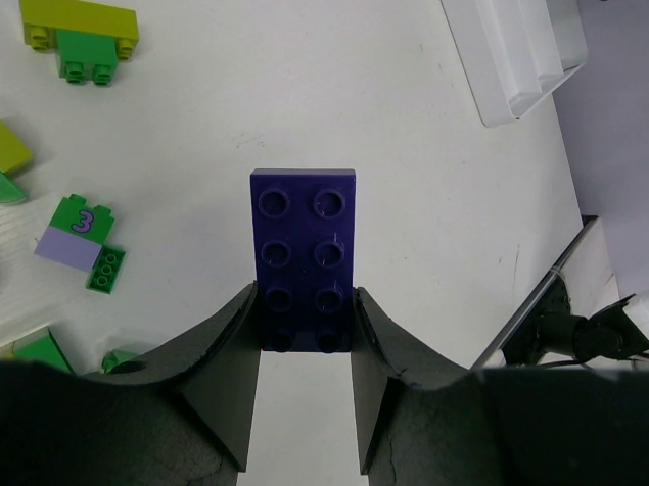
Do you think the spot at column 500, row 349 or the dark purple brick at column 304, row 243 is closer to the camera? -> The dark purple brick at column 304, row 243 is closer.
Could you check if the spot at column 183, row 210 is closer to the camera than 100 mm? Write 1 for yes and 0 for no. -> 0
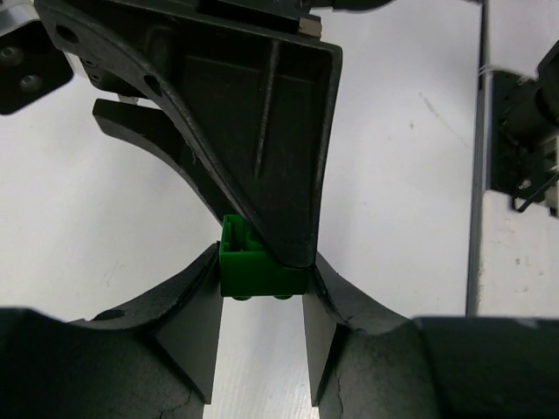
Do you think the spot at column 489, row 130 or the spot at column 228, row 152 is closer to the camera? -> The spot at column 228, row 152 is closer.
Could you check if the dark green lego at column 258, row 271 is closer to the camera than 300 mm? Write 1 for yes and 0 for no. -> 1
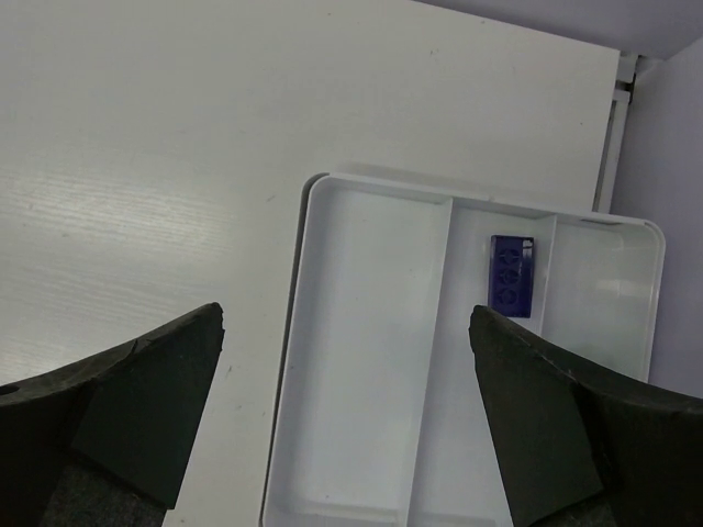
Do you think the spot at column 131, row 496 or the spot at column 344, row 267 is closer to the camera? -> The spot at column 131, row 496 is closer.
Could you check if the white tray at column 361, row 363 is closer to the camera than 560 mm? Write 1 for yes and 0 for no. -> 1
